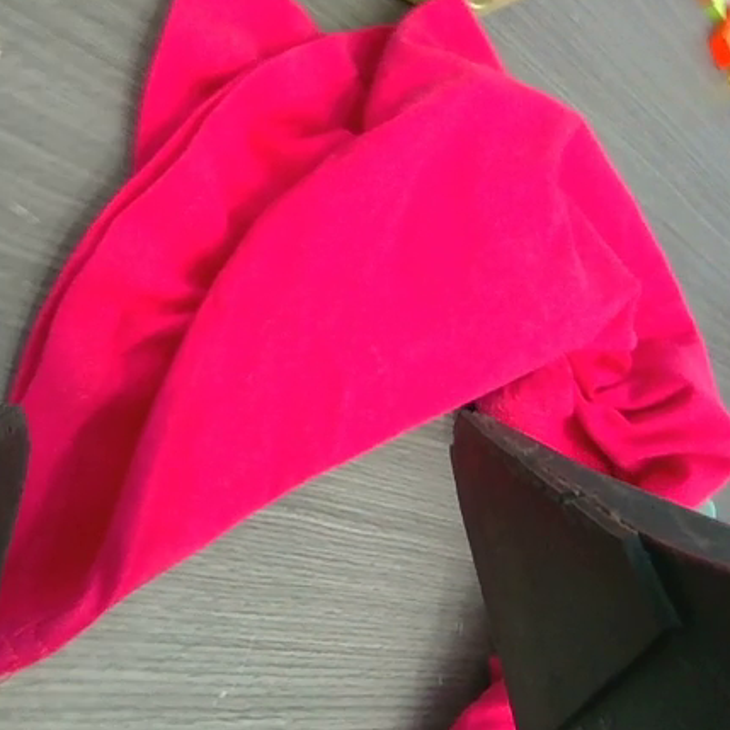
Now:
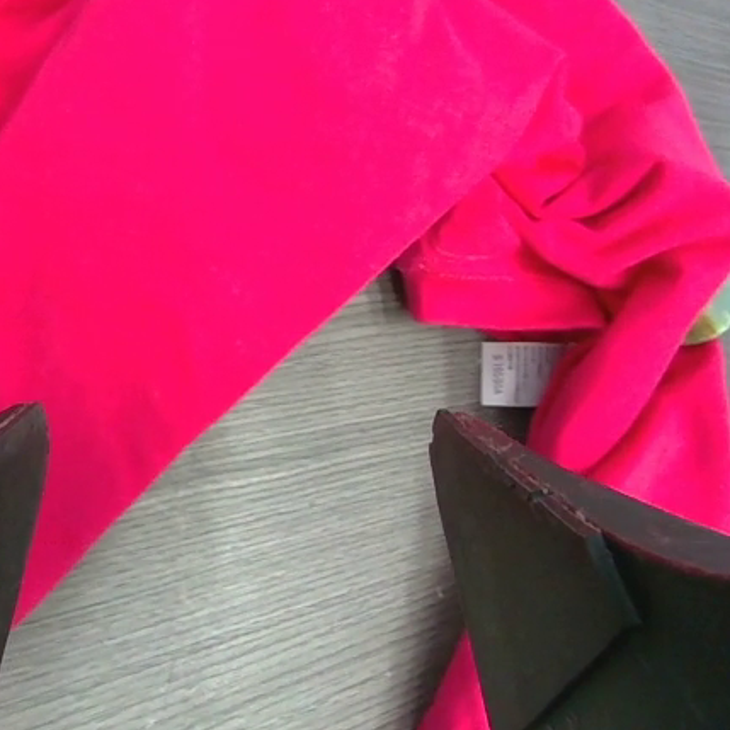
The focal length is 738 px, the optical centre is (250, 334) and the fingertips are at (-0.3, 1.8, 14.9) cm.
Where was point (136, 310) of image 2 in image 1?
[317, 361]
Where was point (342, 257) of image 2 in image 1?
[459, 375]
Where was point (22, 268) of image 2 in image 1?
[260, 302]
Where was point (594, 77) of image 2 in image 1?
[648, 313]
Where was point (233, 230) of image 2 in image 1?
[395, 328]
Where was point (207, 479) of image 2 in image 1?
[308, 512]
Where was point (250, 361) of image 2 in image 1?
[375, 427]
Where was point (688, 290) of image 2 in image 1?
[690, 489]
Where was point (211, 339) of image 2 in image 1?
[358, 401]
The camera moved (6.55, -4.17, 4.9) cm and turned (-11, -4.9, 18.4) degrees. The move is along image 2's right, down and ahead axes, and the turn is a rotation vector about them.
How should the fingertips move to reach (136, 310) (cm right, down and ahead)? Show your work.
Match in image 1: (317, 361)
Lens distortion: small
Corrected for the turn = (317, 361) rotated by (11, 4.9, -18.4) degrees = (364, 187)
Shift in x = 364 - 136 = 228 px
Pixels from centre = 364 - 250 = 114 px
Depth = (focal length × move right - pixels from centre × move ahead) / shift = (738 × 6.55 - 114 × 4.9) / 228 = (4833.9 - 558.6) / 228 = 4275.3 / 228 = 18.8 cm
Right of the camera = (x - centre x) × depth / focal length = (136 - 250) × 18.8 / 738 = -2.9 cm
Down from the camera = (y - centre y) × depth / focal length = (310 - 334) × 18.8 / 738 = -0.6 cm
Offset = (right, down, depth) - fingertips = (-2.9, -0.6, 18.8) - (-0.3, 1.8, 14.9) = (-2.6, -2.4, 3.9) cm
Between the fingers? no
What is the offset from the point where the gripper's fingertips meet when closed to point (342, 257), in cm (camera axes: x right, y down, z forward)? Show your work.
Match in image 1: (459, 375)
Lens distortion: small
Corrected for the turn = (459, 375) rotated by (11, 4.9, -18.4) degrees = (511, 152)
Shift in x = 511 - 342 = 169 px
Pixels from centre = 511 - 250 = 261 px
Depth = (focal length × move right - pixels from centre × move ahead) / shift = (738 × 6.55 - 261 × 4.9) / 169 = (4833.9 - 1278.9) / 169 = 3555 / 169 = 21.0 cm
Right of the camera = (x - centre x) × depth / focal length = (342 - 250) × 21.0 / 738 = 2.6 cm
Down from the camera = (y - centre y) × depth / focal length = (257 - 334) × 21.0 / 738 = -2.2 cm
Offset = (right, down, depth) - fingertips = (2.6, -2.2, 21.0) - (-0.3, 1.8, 14.9) = (2.9, -4.0, 6.1) cm
Between the fingers? no
